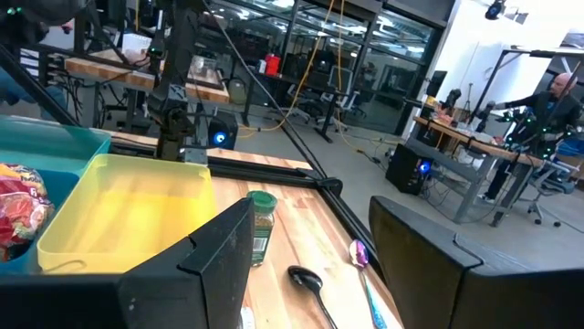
Input: Quick one: depth of the surface at <255, 15> (feet)?
Output: It's roughly 13.9 ft from the lens.
Input: Please report the distance between the lens and the surface at <150, 153>. Measure in feet.
Output: Its depth is about 2.2 ft.
Input: is the surface at <520, 179> more distant from the lens than the surface at <224, 138>
(yes/no)
Output: yes
Input: Find the depth of the surface at <558, 185>. Measure in feet.
Output: Maybe 11.8 ft.
Input: Who's farther from the camera here, the surface at <436, 272> or the surface at <464, 182>?
Output: The surface at <464, 182> sits farther back.
